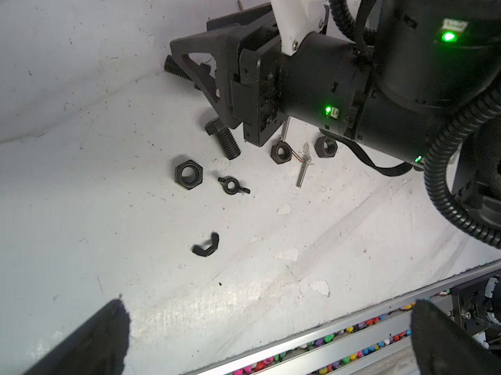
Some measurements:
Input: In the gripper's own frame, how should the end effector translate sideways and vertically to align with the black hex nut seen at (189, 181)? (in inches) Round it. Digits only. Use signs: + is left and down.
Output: [3, 2]
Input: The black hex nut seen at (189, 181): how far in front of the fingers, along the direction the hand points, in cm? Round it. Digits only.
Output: 17
